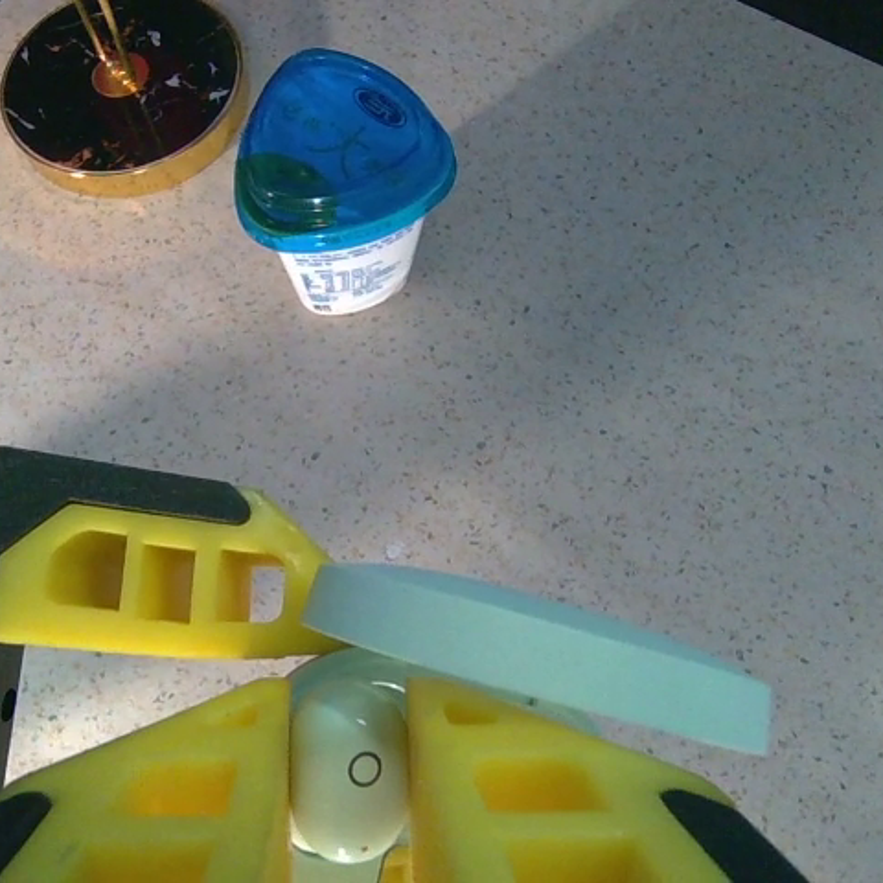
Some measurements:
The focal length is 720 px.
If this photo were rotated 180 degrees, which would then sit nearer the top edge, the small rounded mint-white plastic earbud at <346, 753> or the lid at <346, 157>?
the small rounded mint-white plastic earbud
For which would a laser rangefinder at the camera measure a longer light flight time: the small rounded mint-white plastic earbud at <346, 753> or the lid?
the lid
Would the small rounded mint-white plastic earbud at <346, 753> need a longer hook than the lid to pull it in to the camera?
no
